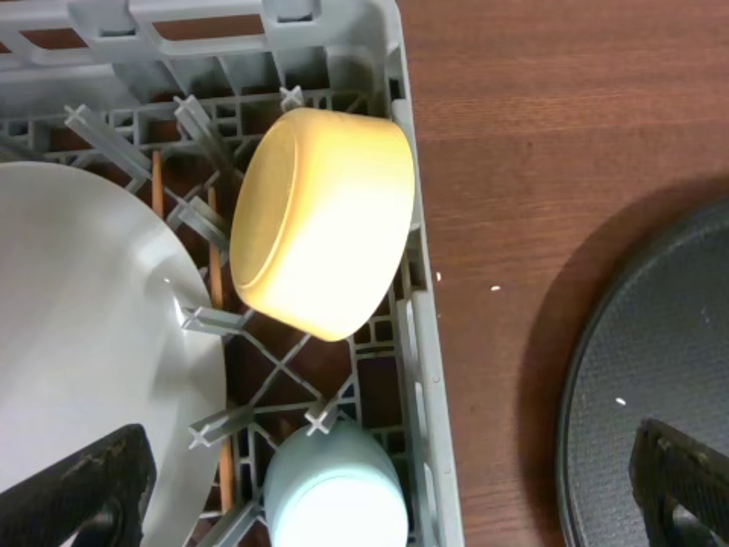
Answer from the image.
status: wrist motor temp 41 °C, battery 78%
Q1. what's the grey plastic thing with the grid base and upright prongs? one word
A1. Rack

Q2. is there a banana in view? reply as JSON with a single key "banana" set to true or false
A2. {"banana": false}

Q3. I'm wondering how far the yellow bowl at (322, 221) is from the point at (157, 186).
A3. Around 175 millimeters.

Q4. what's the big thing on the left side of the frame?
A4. It's a white plate.

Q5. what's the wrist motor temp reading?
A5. 41 °C

